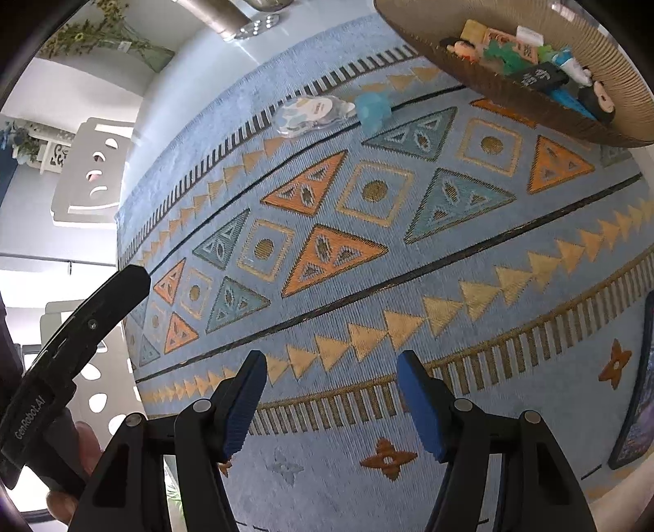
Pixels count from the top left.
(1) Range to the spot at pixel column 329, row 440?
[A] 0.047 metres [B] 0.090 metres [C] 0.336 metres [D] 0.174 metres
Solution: D
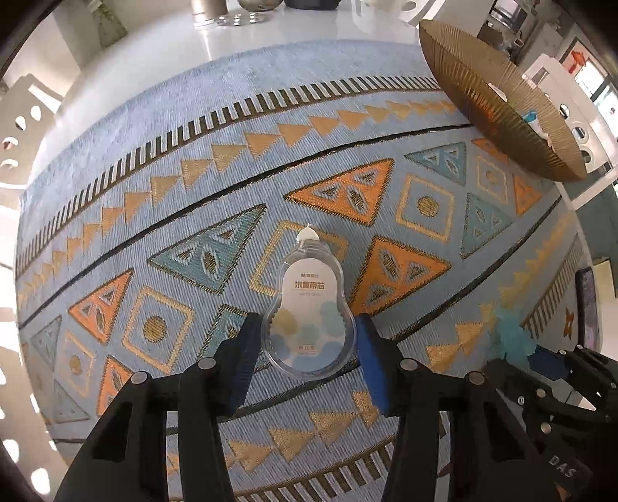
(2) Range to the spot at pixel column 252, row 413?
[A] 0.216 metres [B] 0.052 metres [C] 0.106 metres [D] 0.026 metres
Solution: C
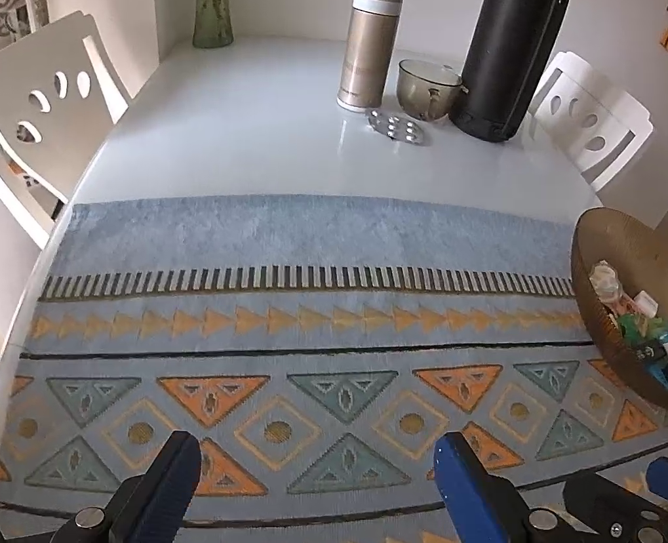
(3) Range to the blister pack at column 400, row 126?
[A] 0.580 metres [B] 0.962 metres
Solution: A
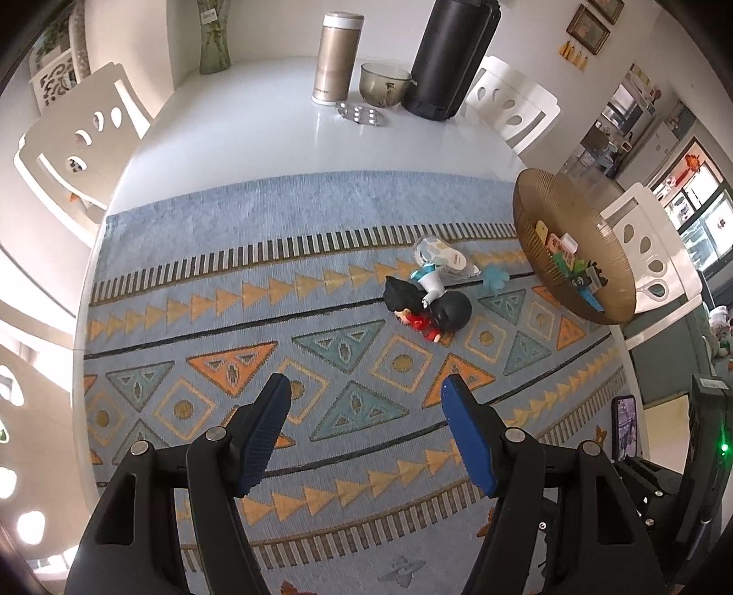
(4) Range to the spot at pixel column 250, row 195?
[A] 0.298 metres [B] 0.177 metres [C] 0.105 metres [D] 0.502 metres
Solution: A
